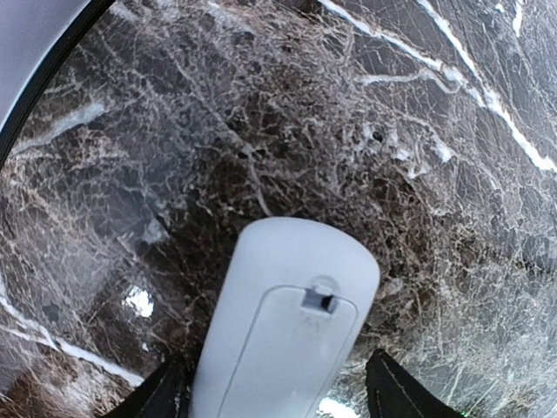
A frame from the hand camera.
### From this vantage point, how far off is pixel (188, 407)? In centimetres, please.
8.4

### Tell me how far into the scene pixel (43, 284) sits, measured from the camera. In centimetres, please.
8.5

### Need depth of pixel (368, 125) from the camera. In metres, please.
0.093

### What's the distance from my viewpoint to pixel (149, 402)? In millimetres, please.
61

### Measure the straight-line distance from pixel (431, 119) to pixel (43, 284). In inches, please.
6.1

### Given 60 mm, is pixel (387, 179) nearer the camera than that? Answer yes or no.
no

